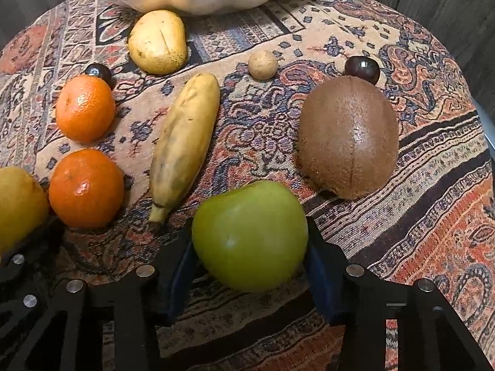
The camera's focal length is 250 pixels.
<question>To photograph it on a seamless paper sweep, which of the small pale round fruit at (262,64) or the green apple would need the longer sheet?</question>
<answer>the green apple</answer>
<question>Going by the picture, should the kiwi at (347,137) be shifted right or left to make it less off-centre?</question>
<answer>left</answer>
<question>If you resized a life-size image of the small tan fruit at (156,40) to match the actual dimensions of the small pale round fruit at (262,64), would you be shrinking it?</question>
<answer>yes</answer>
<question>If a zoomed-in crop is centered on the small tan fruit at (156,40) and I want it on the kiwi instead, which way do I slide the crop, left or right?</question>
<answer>right</answer>
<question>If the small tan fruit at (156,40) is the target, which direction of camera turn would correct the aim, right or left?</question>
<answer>left</answer>
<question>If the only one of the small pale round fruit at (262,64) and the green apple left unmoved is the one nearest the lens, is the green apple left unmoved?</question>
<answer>yes</answer>
